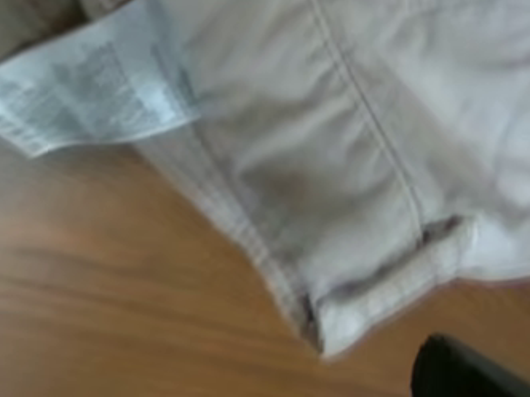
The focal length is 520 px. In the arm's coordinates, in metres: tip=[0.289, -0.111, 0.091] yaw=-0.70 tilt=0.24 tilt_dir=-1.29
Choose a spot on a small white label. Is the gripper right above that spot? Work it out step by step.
Small white label: at (93, 88)
Where the gripper would land: (144, 116)
Gap right in the picture: about -0.015 m
Gap up in the picture: about 0.011 m
Picture right, in the arm's axes = (cos(yaw), sin(yaw)) = (cos(-0.70), sin(-0.70)) = (0.765, -0.644)
Picture up, in the arm's axes = (-sin(yaw), cos(yaw)) = (0.644, 0.765)
Move = gap right * picture right + gap up * picture up = -0.015 * (0.765, -0.644) + 0.011 * (0.644, 0.765) = (-0.004, 0.018) m
Goal = tip + move = (0.289, -0.111) + (-0.004, 0.018) = (0.285, -0.093) m
Distance to move = sqrt((-0.004)^2 + 0.018^2) = 0.018 m
Lined up (within 0.02 m)? 0.018 < 0.02, so yes
